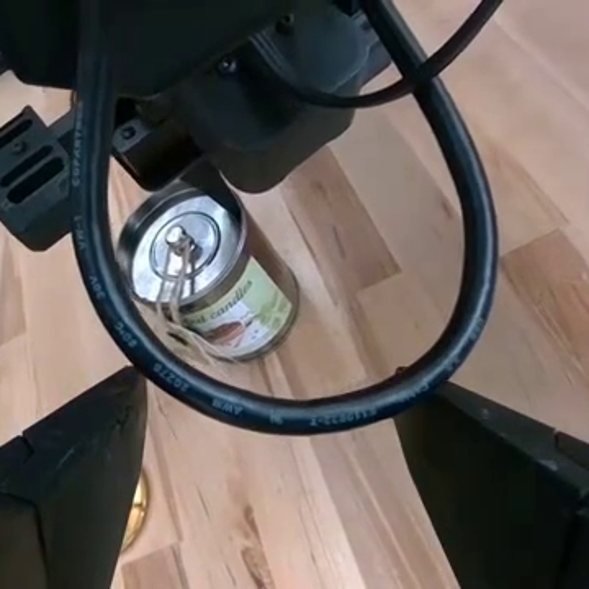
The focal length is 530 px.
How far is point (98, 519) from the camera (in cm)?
7.7
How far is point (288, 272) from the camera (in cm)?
32.6
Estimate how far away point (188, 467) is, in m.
0.315
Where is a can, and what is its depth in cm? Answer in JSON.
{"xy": [192, 242], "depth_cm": 26.6}
